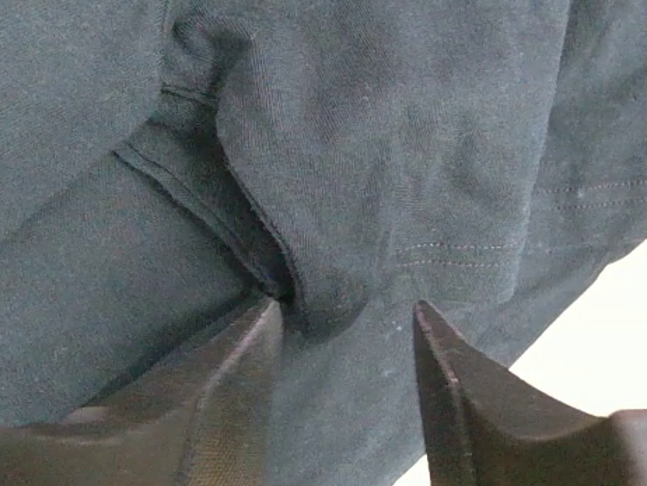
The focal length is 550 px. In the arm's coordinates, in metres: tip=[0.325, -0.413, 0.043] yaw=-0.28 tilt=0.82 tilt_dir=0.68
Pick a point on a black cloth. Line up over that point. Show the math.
Black cloth: pixel (448, 101)
Going straight down, the gripper lands at: (342, 309)
Gap right in the picture ≈ 0.022 m
Gap up in the picture ≈ 0.055 m
Picture right, in the arm's axes = (cos(yaw), sin(yaw)) = (cos(-0.28), sin(-0.28)) = (0.961, -0.276)
Picture up, in the arm's axes = (-sin(yaw), cos(yaw)) = (0.276, 0.961)
Move = gap right × picture right + gap up × picture up = 0.022 × (0.961, -0.276) + 0.055 × (0.276, 0.961) = (0.036, 0.047) m
Goal = tip + move = (0.325, -0.413) + (0.036, 0.047) = (0.361, -0.366) m
Length of the move = √(0.036² + 0.047²) = 0.059 m
Lined up to begin with (within 0.02 m)? 0.059 ≥ 0.02, so no
